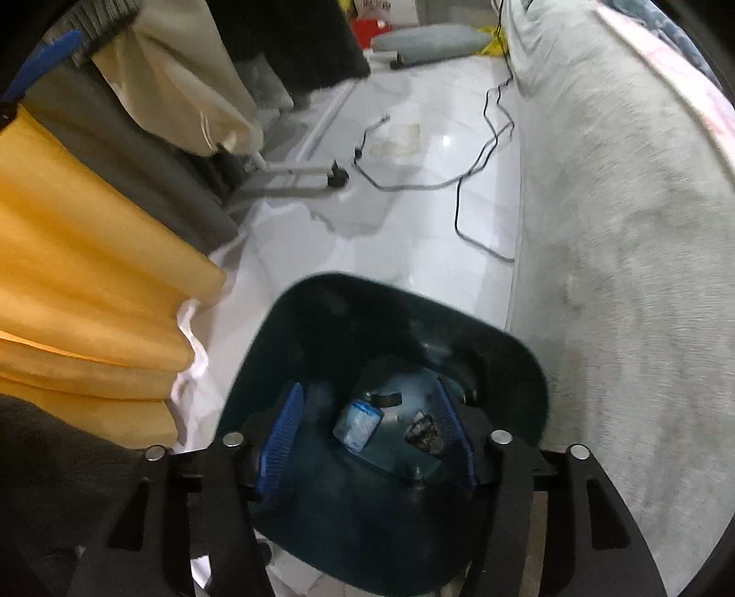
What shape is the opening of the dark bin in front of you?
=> A square with rounded corners
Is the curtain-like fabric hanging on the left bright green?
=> No, the fabric hanging on the left is yellow-orange.
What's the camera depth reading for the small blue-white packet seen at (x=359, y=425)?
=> 16.4 in.
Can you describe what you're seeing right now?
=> I'm looking down past my gripper into a dark bin with a few small items at the bottom, standing on a white floor between hanging fabrics and a grey fabric-covered piece of furniture, with a black cable lying beyond it.
